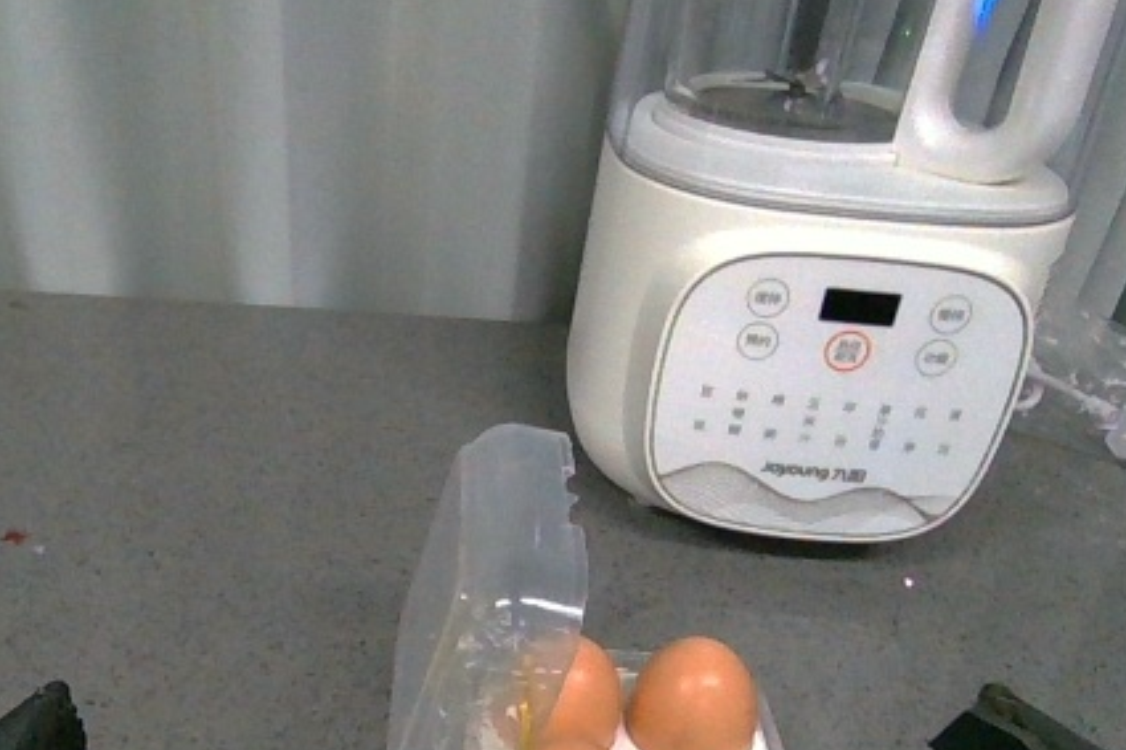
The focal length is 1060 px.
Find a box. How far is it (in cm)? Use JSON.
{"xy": [491, 618], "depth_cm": 24.1}
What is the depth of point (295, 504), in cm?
52.6
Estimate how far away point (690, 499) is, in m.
0.488
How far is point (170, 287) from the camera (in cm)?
74.2
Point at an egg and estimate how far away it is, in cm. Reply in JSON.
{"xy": [692, 716], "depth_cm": 33.9}
